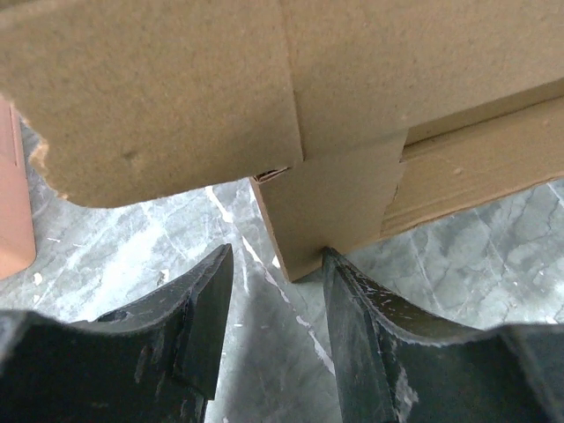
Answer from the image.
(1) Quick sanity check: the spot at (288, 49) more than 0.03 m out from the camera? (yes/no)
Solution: Yes.
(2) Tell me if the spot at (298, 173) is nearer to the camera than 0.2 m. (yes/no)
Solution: Yes.
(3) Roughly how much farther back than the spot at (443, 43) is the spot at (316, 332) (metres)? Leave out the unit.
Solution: 0.084
